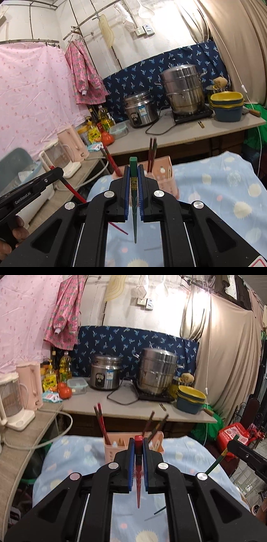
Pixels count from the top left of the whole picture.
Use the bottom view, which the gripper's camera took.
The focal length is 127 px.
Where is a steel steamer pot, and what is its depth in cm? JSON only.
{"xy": [156, 369], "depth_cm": 81.2}
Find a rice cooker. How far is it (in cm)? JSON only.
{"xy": [105, 375], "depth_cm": 86.3}
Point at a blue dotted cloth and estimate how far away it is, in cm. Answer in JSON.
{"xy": [189, 459], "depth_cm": 47.0}
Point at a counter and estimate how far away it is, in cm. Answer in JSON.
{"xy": [130, 406], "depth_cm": 79.2}
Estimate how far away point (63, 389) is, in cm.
70.1
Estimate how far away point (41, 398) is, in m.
0.528
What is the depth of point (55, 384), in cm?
75.1
